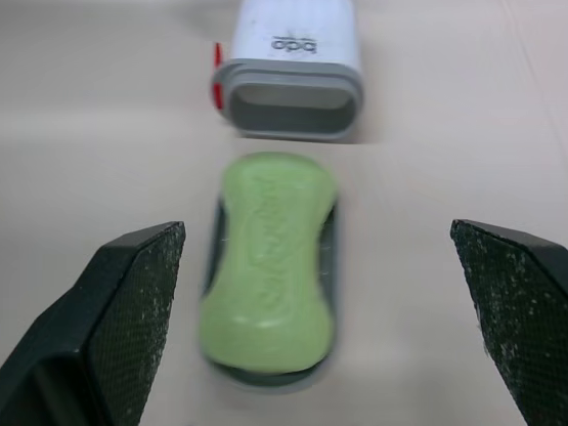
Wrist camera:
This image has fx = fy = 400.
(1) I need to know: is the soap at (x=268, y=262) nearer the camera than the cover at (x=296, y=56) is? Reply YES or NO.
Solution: YES
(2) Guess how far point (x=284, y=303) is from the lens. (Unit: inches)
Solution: That's 5.4in.
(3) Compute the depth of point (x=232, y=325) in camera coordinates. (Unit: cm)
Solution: Close to 13.3cm.
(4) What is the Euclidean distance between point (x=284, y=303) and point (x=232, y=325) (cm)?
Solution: ~1.9cm
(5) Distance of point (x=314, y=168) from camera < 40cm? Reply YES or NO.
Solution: YES
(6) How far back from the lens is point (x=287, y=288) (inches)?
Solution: Point (x=287, y=288) sits about 5.5in away.
